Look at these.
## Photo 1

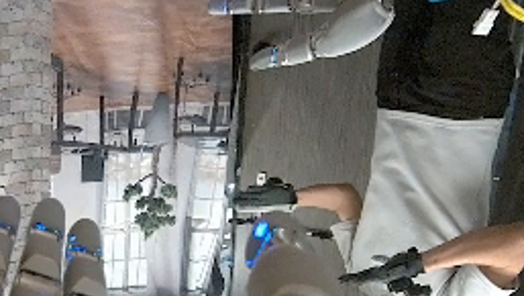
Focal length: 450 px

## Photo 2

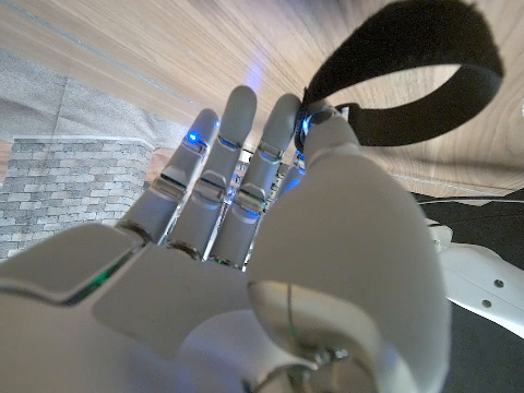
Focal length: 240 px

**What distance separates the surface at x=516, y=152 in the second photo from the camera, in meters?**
Around 0.23 meters

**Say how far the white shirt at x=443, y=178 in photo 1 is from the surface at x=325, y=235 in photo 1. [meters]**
Around 0.72 meters

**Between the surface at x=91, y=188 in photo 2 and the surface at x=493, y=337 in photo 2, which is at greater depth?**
The surface at x=493, y=337 in photo 2

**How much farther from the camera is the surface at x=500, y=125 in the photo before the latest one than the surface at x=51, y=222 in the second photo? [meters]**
1.00 meters

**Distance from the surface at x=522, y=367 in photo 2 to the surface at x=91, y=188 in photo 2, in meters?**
Around 1.99 meters

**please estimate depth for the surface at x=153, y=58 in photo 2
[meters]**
Around 0.27 meters

